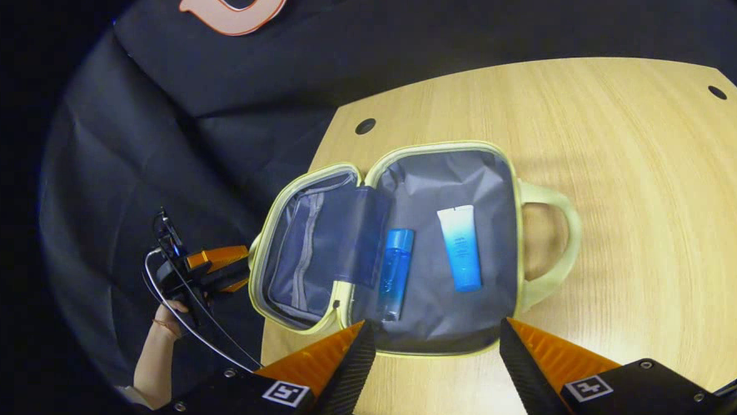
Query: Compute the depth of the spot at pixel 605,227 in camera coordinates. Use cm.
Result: 23.7
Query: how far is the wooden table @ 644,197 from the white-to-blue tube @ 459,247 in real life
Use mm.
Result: 276
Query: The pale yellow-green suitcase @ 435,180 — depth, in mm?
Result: 399
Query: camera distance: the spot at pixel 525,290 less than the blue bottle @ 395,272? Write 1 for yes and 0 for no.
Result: 1
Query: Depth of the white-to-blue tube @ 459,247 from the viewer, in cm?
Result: 30.6
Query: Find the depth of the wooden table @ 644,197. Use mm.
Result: 213
